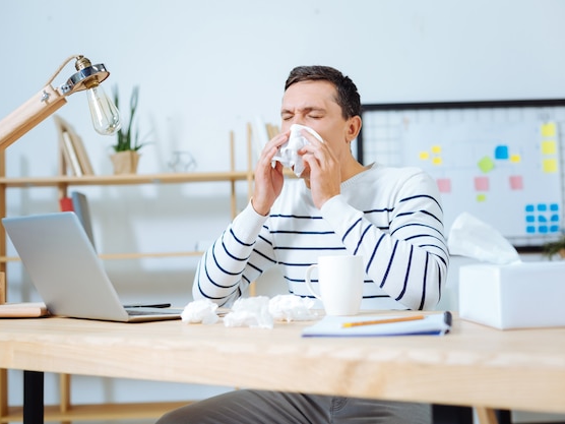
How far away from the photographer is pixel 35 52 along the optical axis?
3195mm

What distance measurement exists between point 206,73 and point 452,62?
119 centimetres

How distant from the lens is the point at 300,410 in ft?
4.00

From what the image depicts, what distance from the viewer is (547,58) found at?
3.18m

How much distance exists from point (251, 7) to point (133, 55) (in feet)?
2.04

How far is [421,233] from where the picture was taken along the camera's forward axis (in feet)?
4.60

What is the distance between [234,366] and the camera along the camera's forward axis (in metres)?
0.66

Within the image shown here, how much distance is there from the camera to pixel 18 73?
319cm

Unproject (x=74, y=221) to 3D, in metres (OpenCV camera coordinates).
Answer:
(-0.29, 0.01, 0.91)

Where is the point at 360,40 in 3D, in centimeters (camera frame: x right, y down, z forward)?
(38, -83, 317)

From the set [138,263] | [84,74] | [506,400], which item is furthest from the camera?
[138,263]

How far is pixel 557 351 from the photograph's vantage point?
578 millimetres

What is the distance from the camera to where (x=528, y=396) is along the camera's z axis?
0.51m

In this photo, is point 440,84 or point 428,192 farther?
point 440,84

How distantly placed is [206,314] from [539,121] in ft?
8.65

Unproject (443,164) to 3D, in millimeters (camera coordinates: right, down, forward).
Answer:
(768, -228, 3115)

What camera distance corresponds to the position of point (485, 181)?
3.11 meters

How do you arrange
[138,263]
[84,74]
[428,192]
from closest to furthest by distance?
[84,74], [428,192], [138,263]

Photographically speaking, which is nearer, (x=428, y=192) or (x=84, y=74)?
(x=84, y=74)

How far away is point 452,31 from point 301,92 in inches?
70.5

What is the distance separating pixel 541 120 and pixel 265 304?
2.61 m

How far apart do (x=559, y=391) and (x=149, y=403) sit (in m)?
2.72
